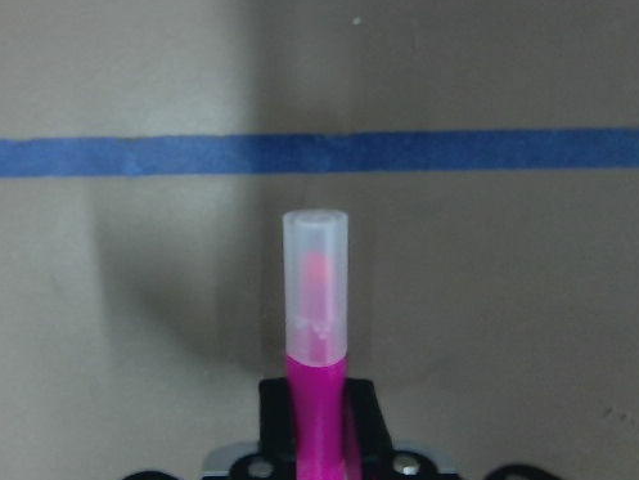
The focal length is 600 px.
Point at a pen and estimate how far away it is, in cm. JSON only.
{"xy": [315, 259], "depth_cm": 14.3}
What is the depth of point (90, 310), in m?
0.17
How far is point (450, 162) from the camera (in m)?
0.15
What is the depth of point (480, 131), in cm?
15.2
